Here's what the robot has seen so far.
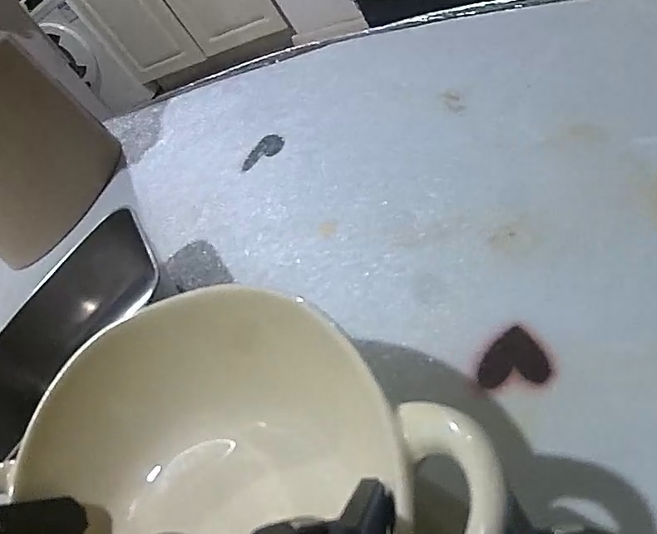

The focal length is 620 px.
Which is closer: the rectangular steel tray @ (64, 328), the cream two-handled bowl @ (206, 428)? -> Looks like the cream two-handled bowl.
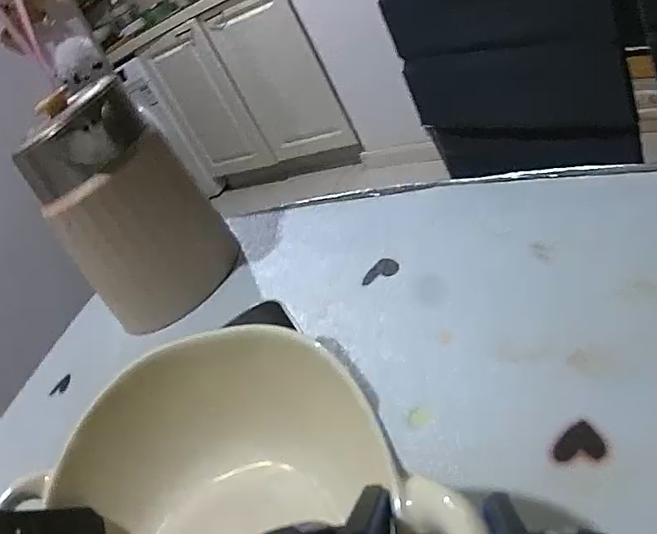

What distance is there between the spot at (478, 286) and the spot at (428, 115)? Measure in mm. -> My estimate is 632 mm.
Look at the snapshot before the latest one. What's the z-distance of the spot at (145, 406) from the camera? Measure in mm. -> I'd say 225 mm.
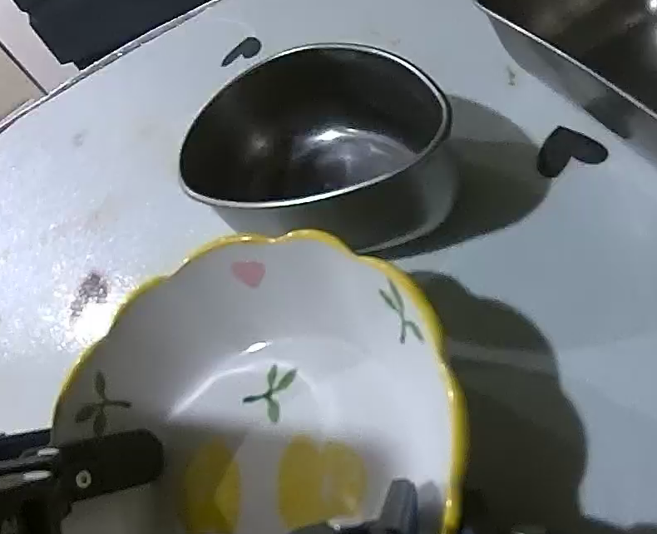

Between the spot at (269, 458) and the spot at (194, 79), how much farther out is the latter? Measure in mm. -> Just about 193 mm.
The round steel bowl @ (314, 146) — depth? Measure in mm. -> Roughly 263 mm from the viewpoint.
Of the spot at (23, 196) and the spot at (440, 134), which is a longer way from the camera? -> The spot at (23, 196) lies farther out.
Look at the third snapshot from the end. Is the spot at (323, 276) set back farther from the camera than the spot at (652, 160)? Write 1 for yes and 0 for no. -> 1
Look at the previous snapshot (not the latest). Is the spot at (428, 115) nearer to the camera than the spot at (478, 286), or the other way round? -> The spot at (478, 286), I think.
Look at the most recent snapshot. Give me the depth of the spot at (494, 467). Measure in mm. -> Approximately 168 mm.
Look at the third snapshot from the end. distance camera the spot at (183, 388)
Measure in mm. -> About 222 mm.
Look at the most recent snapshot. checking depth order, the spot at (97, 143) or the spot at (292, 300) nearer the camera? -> It's the spot at (292, 300).
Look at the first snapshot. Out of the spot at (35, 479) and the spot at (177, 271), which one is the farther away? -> The spot at (177, 271) is further.
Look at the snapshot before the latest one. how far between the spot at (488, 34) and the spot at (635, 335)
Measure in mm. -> Roughly 615 mm in a straight line.
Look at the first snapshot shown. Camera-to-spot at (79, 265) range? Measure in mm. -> About 337 mm.
